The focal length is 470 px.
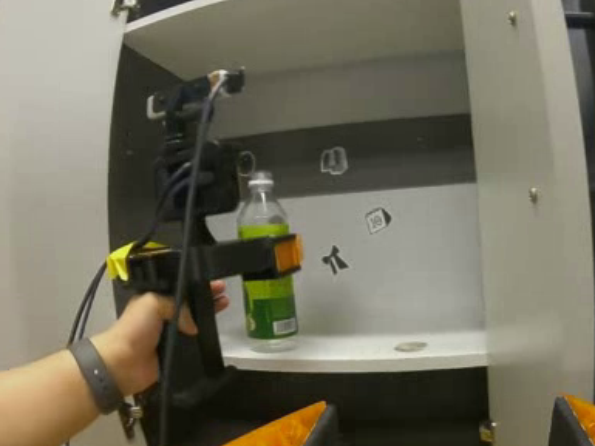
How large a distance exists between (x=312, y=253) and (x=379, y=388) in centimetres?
27.1

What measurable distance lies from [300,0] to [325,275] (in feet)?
1.583

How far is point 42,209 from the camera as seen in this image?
51.0 centimetres

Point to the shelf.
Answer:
(368, 352)

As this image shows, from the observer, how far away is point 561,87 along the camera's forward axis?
0.161 meters

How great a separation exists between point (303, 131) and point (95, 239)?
39.4 cm

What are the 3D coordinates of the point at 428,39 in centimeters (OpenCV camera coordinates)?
(17.7, -31.5, 62.9)

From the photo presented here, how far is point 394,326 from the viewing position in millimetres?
722

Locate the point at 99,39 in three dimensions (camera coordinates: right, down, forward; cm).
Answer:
(-31.5, -29.8, 57.5)

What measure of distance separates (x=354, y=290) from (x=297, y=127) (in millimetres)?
323

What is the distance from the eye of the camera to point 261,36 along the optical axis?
2.074 ft

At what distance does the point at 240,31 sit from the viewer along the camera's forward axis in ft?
2.018

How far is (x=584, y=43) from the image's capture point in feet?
2.459

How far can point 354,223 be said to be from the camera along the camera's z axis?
747 mm

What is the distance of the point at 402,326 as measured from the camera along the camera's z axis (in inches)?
28.37
